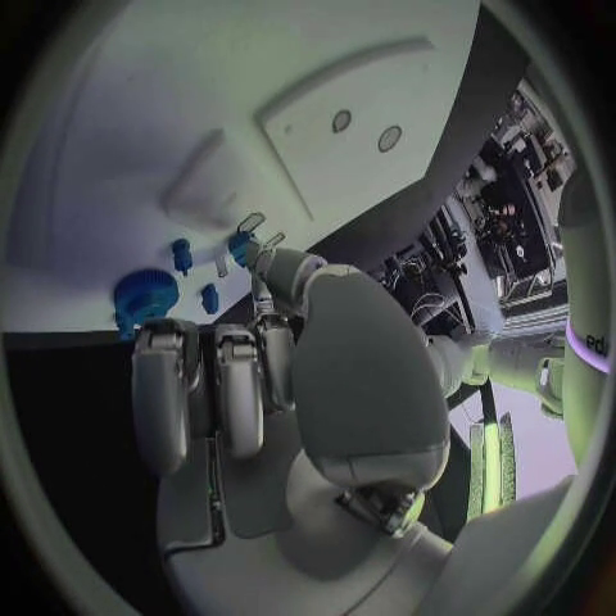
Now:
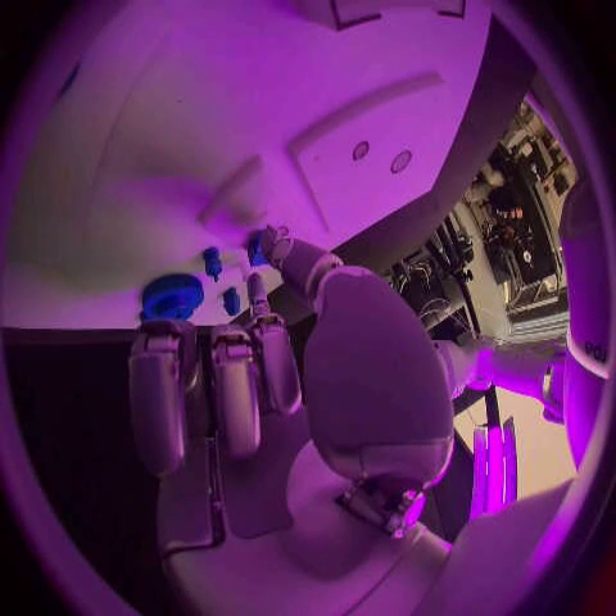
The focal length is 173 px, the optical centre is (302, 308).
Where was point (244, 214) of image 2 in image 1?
[212, 201]
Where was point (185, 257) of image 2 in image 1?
[154, 251]
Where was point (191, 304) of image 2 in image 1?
[166, 303]
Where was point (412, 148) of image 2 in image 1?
[402, 124]
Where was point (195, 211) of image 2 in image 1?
[159, 198]
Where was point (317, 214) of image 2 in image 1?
[297, 199]
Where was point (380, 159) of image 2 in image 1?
[365, 134]
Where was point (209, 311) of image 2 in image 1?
[188, 309]
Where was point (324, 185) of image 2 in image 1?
[301, 163]
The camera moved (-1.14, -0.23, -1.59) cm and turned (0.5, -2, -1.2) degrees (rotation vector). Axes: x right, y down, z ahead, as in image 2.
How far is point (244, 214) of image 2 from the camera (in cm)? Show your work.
In image 1: (212, 201)
Lens distortion: too large to triangulate
Estimated depth ≈ 10.5 cm
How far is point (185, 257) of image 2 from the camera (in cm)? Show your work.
In image 1: (154, 251)
Lens distortion: too large to triangulate
Estimated depth ≈ 11.7 cm
